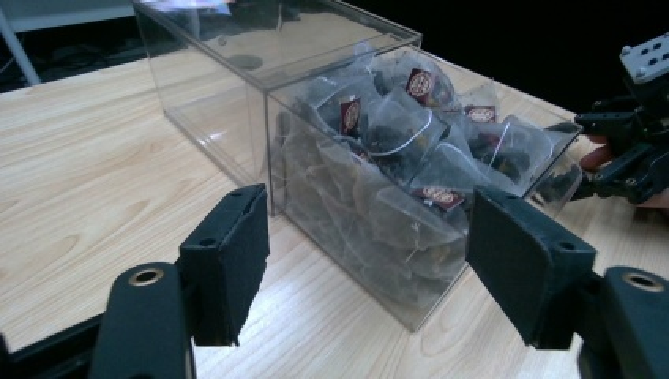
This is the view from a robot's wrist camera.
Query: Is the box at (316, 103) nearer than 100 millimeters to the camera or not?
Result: No
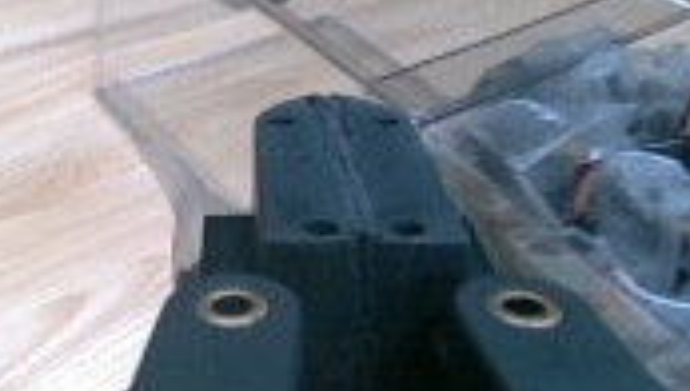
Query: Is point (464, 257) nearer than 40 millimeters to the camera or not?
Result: No
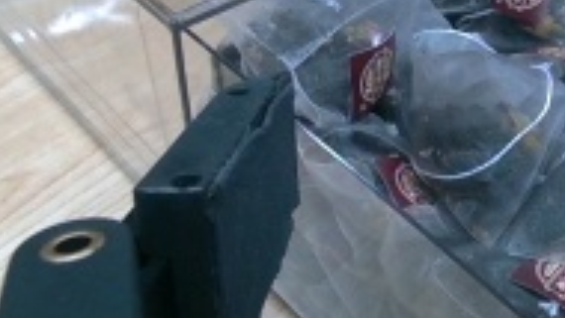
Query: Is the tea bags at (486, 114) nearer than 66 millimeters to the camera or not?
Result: No
